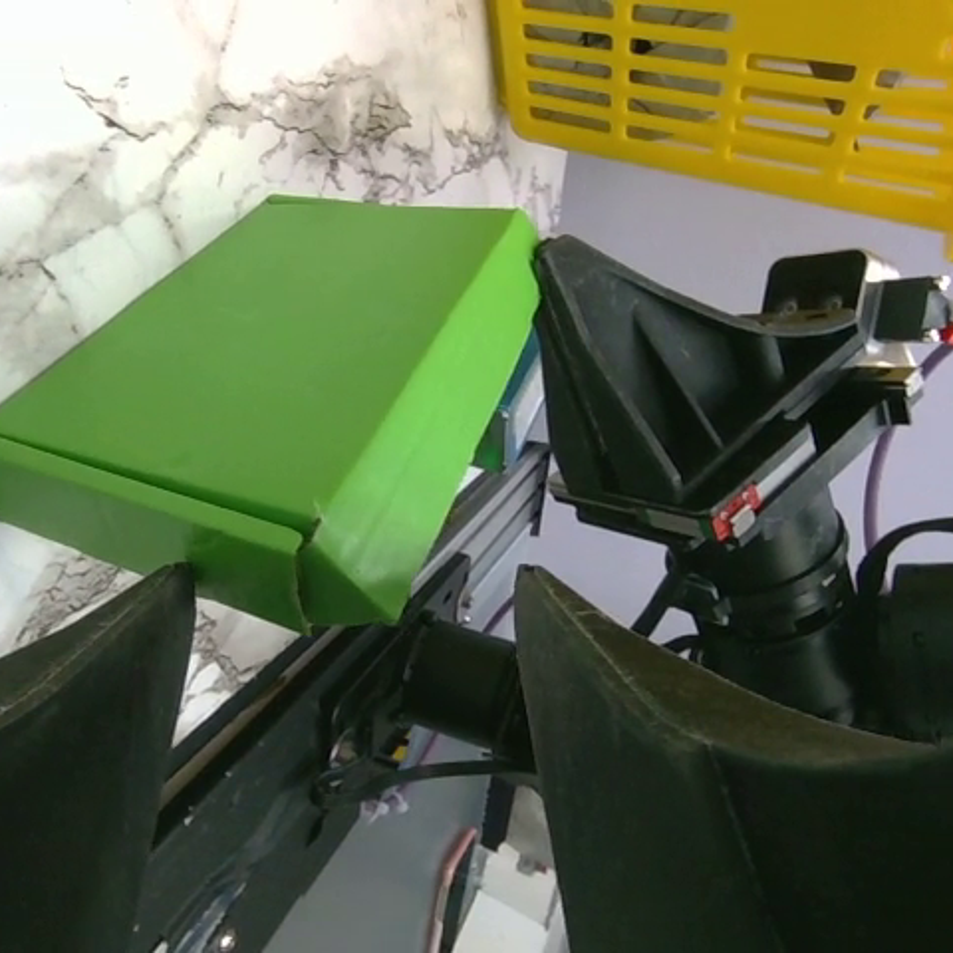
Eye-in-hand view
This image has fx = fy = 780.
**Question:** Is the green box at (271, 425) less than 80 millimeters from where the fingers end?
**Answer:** Yes

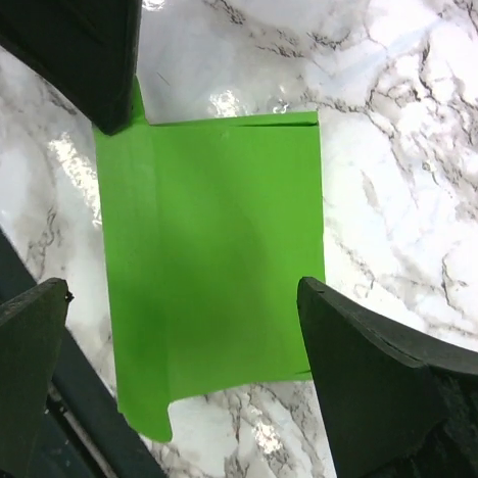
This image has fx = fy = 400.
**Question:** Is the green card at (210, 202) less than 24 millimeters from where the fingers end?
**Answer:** No

